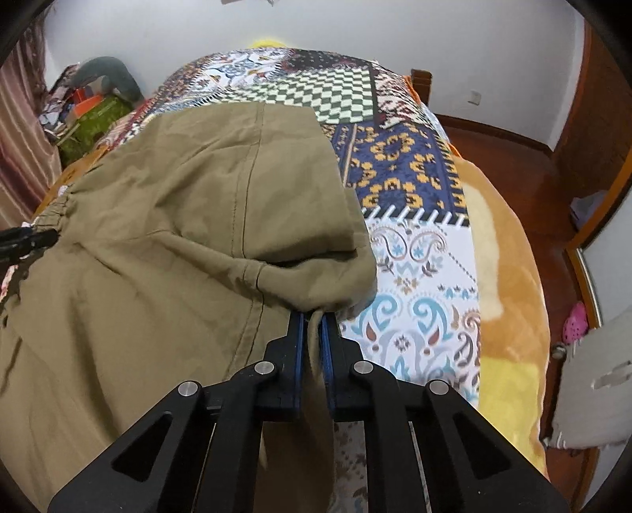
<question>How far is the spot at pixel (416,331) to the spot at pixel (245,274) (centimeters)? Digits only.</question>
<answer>9.2</answer>
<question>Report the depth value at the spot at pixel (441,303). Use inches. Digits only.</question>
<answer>4.6</answer>
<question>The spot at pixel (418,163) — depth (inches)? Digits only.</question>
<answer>6.7</answer>
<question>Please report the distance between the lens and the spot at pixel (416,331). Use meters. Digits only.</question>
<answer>0.113</answer>
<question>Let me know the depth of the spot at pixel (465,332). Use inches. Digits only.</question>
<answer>4.2</answer>
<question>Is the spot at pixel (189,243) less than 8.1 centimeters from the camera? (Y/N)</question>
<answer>N</answer>
